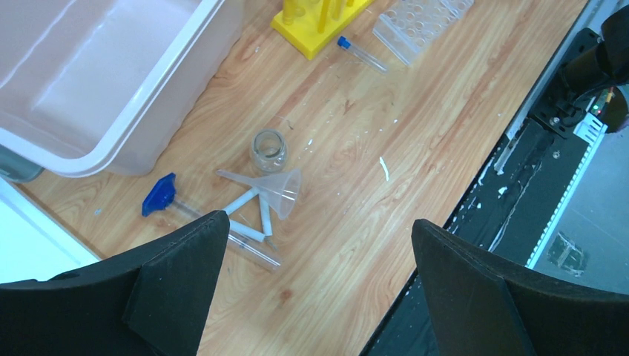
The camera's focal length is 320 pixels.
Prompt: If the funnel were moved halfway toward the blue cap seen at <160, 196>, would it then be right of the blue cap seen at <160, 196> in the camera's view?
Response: yes

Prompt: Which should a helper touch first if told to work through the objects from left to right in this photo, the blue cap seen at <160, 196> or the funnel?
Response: the blue cap

